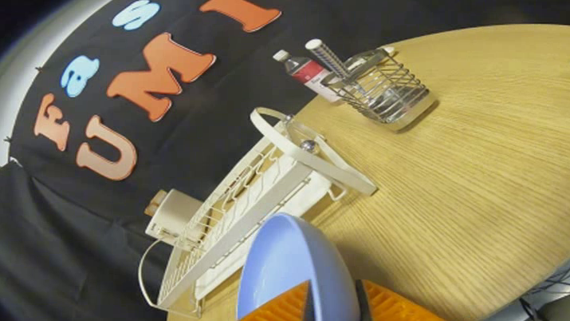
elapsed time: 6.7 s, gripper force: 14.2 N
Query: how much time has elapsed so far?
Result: 6.7 seconds have elapsed.
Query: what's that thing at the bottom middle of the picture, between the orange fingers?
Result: it's a blue bowl.
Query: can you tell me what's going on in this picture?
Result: a gripper with orange fingers is holding a blue bowl near a white dish rack on a wooden table, with a wire basket and a bottle further back and colorful letters on a black curtain.
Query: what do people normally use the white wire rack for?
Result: holding and drying washed dishes
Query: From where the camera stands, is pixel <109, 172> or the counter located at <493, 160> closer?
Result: the counter located at <493, 160>
